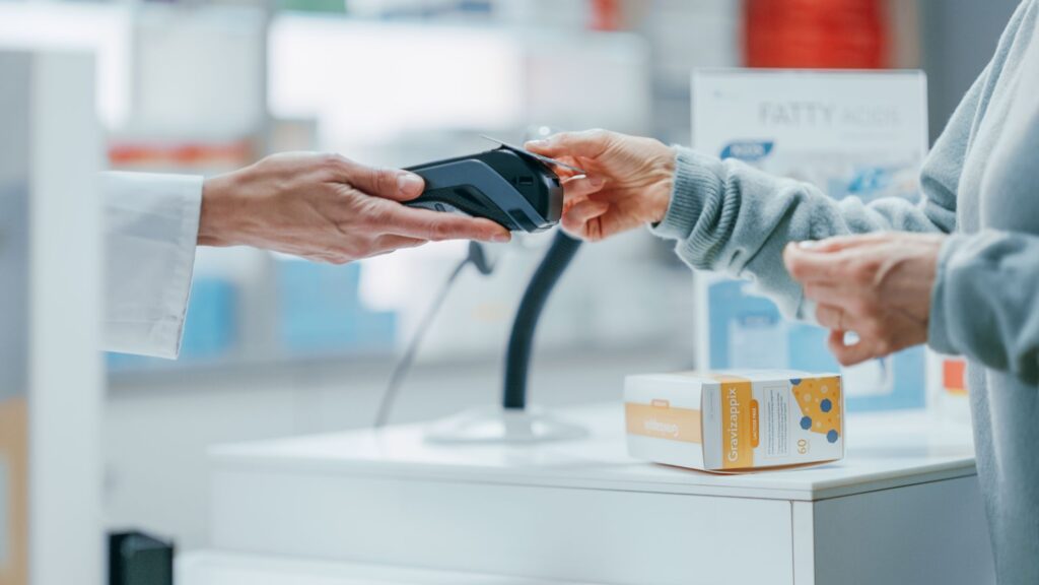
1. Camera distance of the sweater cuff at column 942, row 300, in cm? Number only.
115.7
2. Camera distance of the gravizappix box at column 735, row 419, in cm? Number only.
129.4
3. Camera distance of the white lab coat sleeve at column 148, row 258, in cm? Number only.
138.7
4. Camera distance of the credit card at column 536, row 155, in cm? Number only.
139.2
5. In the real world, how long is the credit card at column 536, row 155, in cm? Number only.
9.0
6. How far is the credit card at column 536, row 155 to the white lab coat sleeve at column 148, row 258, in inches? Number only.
12.3
